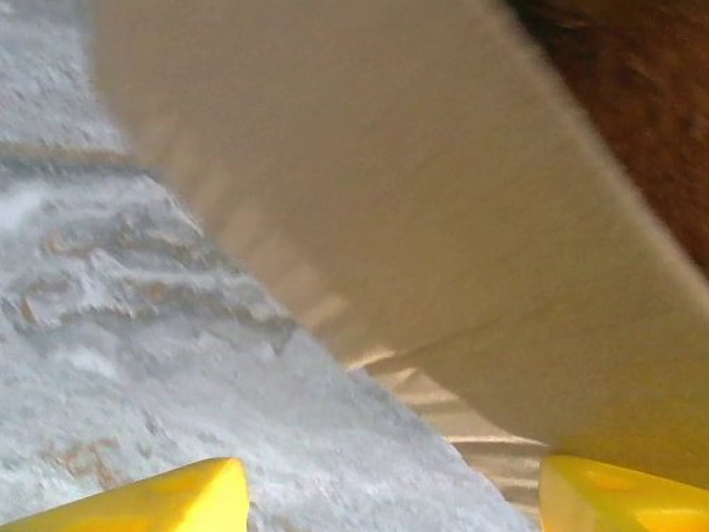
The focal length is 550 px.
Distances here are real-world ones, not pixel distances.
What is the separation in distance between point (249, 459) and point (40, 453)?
7.7 cm

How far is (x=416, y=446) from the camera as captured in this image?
22.1cm

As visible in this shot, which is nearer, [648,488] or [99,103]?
[648,488]

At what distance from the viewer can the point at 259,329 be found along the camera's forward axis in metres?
0.210

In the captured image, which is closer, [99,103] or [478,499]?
[99,103]

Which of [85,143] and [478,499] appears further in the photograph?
[478,499]

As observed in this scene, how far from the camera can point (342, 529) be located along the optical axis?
22.1 cm

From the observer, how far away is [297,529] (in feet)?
0.721

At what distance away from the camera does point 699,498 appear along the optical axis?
67 mm

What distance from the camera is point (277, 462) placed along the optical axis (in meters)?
0.216

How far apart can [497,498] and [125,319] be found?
0.168 m

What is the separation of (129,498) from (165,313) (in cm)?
13.8

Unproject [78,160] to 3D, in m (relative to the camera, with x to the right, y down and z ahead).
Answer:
(-0.098, -0.038, 0.199)

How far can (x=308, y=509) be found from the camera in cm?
21.9

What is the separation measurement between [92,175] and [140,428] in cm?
9.6

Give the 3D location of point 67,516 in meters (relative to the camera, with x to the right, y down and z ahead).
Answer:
(-0.037, 0.032, 0.071)

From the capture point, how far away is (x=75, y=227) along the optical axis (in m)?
0.201

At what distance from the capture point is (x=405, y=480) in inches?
8.73

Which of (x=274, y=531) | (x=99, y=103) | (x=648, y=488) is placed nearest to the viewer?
(x=648, y=488)

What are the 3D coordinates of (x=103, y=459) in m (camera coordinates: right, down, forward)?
(-0.096, 0.074, 0.210)

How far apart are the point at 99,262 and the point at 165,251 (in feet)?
0.078

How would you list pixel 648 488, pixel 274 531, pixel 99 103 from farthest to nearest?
pixel 274 531 > pixel 99 103 > pixel 648 488
